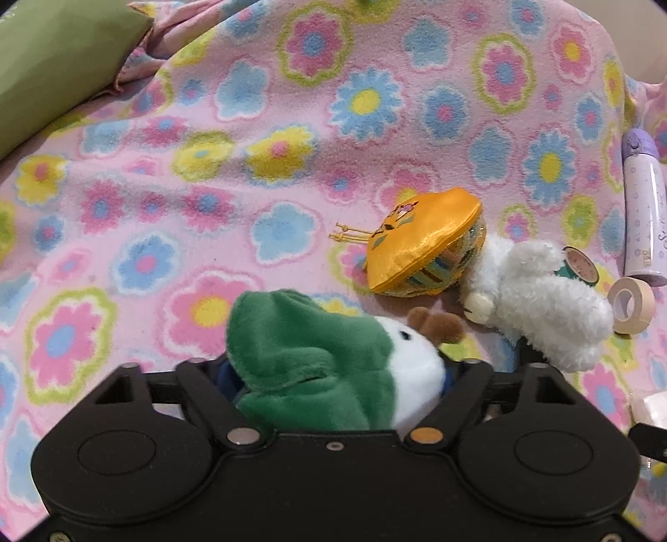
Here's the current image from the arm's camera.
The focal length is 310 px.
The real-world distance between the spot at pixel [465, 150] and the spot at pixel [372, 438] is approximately 25.2 cm.
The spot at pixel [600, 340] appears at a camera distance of 10.5 cm.
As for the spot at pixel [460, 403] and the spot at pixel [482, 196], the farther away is the spot at pixel [482, 196].
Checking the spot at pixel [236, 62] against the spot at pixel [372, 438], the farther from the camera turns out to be the spot at pixel [236, 62].
